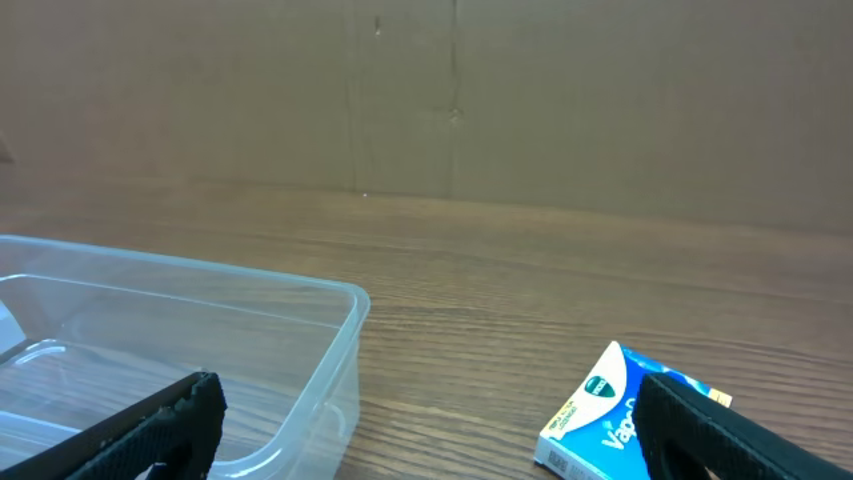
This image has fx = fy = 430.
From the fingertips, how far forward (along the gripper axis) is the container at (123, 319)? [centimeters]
Approx. 21.6 cm.
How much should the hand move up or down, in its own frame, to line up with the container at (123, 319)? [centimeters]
13.4 cm down.
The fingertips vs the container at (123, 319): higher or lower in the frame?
Lower.
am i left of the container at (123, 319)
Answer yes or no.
no
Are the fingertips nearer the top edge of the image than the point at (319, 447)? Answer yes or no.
Yes.
